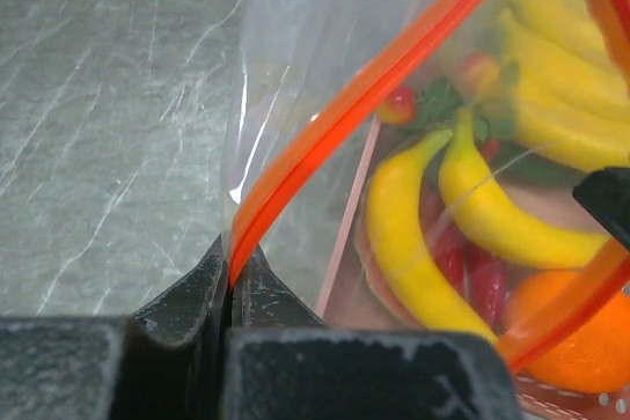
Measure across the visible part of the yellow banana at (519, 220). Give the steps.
Physical size: about 11.0 cm
Endpoints: (446, 154), (571, 268)
Size in the image = sqrt((571 - 446)^2 + (268 - 154)^2) = 169 px
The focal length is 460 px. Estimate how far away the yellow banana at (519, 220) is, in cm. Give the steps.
Distance from the camera = focal length * physical size / size in the image = 460 * 11.0 / 169 = 29.9 cm
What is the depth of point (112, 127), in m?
0.400
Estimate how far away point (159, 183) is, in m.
0.385
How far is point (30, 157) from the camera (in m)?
0.403
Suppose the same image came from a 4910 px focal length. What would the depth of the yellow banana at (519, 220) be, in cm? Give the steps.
Distance from the camera = focal length * physical size / size in the image = 4910 * 11.0 / 169 = 319.6 cm
